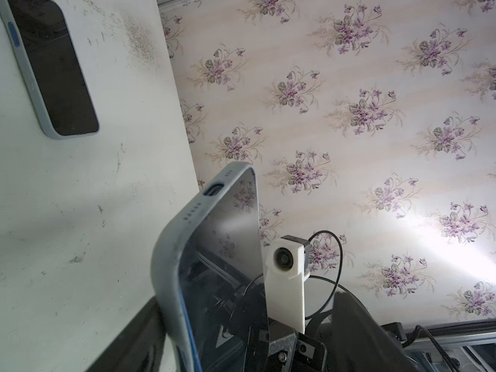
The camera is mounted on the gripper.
1. How far must the end effector move forward until its tips are level with the phone at <32, 16> (cm)?
approximately 23.8 centimetres
2. Is the phone at <32, 16> to the gripper's left or to its right?
left
3. How much do I need to move up or down, in my own frame, to center the gripper on the phone at <32, 16> (cm)?
up by 9.8 centimetres
